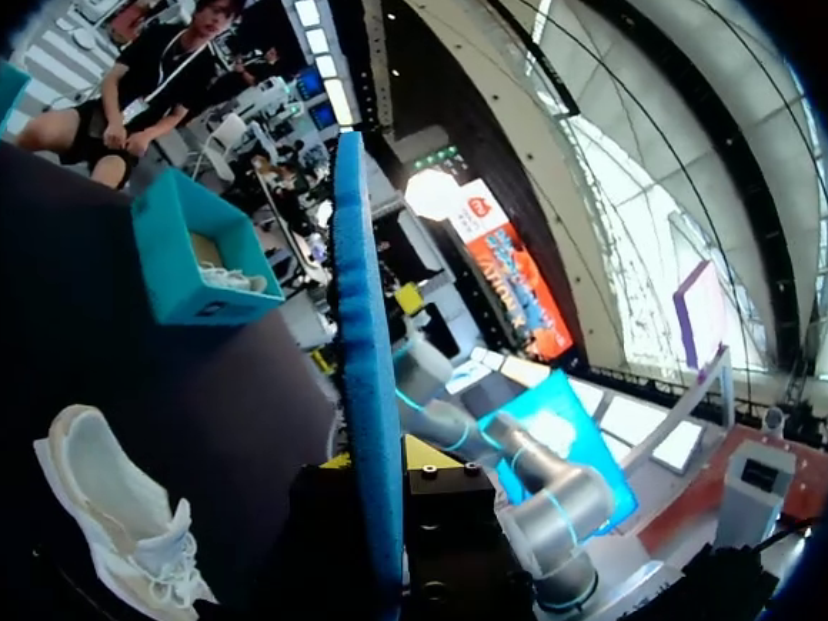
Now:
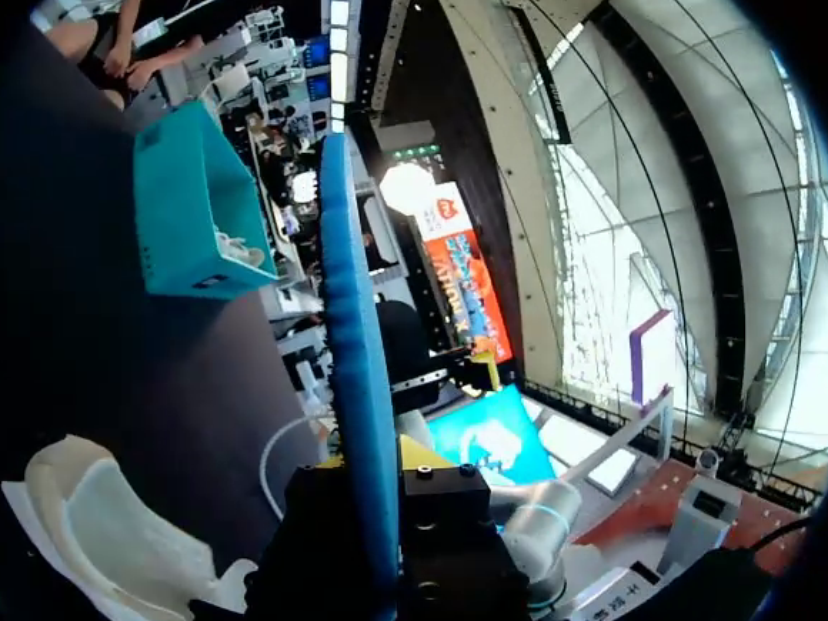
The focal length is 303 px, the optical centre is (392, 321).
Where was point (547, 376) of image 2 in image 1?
[610, 357]
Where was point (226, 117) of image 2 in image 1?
[235, 164]
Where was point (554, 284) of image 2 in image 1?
[601, 262]
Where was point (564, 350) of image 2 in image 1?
[623, 328]
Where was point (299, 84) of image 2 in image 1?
[302, 118]
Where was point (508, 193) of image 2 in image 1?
[533, 178]
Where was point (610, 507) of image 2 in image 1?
[679, 486]
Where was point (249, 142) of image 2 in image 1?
[260, 182]
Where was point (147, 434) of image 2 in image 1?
[158, 431]
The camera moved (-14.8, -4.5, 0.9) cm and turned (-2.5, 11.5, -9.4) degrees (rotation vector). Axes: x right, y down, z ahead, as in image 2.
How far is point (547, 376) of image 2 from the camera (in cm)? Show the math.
Same point in image 1: (610, 357)
Lens distortion: too large to triangulate
Depth: about 610.2 cm
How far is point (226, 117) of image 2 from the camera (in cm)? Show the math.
Same point in image 1: (235, 164)
Lens distortion: too large to triangulate
Depth: about 211.5 cm
